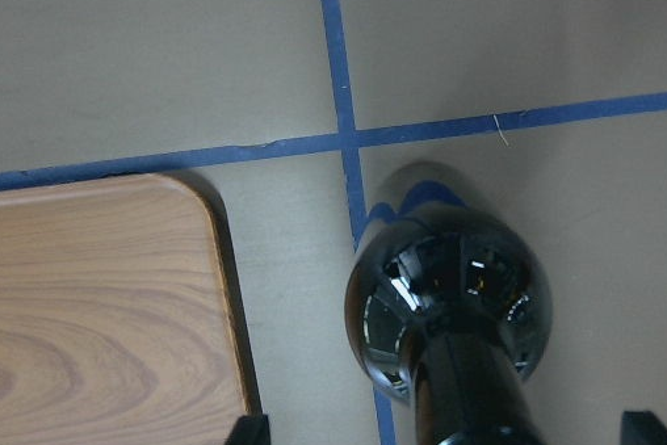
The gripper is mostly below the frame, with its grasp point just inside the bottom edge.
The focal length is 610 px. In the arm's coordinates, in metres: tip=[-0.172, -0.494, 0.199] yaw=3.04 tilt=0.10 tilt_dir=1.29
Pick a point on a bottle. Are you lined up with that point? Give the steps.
Bottle: at (448, 303)
Where the gripper would land: (422, 238)
Error right in the image ≈ 0.004 m
Error up in the image ≈ 0.024 m, ignoring height (the point only appears below the landing spot because of the viewpoint)
Image right, in the arm's axes = (cos(yaw), sin(yaw)) = (cos(3.04), sin(3.04)) = (-0.995, 0.101)
Image up, in the arm's axes = (-sin(yaw), cos(yaw)) = (-0.101, -0.995)
Move = error right × image right + error up × image up = 0.004 × (-0.995, 0.101) + 0.024 × (-0.101, -0.995) = (-0.006, -0.023) m
New position = tip + move = (-0.172, -0.494) + (-0.006, -0.023) = (-0.178, -0.517) m
Distance to move = √((-0.006)² + (-0.023)²) = 0.024 m
Lined up (within 0.02 m)? 0.024 ≥ 0.02, so no
